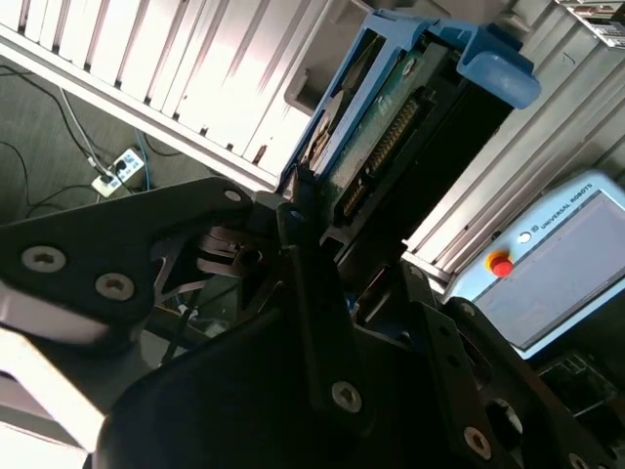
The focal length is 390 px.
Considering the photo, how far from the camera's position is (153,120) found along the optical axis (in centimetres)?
52.1

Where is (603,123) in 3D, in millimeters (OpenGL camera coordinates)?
(380, 142, -497)

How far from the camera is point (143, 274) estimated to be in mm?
74

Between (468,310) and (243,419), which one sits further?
(468,310)

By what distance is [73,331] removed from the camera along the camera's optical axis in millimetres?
63

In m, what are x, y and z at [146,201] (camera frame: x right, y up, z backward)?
(-0.039, 0.007, -0.091)

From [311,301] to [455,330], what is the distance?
0.135 feet

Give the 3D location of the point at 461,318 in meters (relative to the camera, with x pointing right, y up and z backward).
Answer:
(0.045, -0.025, -0.115)

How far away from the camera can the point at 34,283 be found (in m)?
0.062

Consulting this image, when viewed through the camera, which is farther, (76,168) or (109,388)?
(76,168)

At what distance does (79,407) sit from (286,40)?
477 millimetres

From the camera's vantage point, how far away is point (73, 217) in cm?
7.7

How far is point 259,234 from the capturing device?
0.373 ft

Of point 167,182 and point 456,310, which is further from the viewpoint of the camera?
point 167,182

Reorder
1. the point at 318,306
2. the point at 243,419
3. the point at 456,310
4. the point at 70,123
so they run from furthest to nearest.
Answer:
the point at 70,123 > the point at 456,310 > the point at 318,306 > the point at 243,419

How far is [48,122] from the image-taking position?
1381 mm

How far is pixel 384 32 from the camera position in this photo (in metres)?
0.161

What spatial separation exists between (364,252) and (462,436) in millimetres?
62

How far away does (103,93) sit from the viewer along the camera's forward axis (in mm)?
503

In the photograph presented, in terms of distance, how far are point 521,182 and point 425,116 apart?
516 mm

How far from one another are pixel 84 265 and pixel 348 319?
52 millimetres

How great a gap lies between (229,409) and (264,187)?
513 millimetres

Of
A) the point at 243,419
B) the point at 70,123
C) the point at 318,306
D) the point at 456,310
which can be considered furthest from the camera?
the point at 70,123
